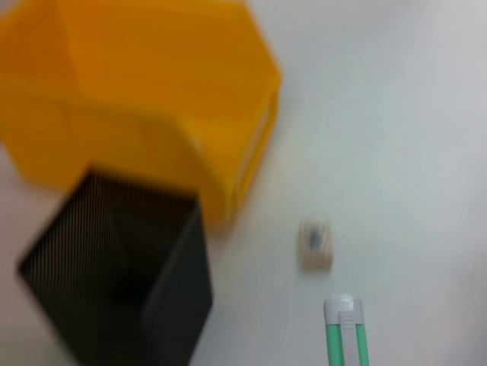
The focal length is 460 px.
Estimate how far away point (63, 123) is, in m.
0.333
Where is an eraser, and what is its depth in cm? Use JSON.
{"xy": [316, 244], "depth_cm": 34.8}
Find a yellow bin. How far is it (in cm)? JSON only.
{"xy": [153, 99], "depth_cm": 45.9}
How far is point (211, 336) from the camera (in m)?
0.318
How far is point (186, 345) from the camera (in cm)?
29.0
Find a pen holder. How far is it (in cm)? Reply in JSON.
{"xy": [122, 266], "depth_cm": 32.2}
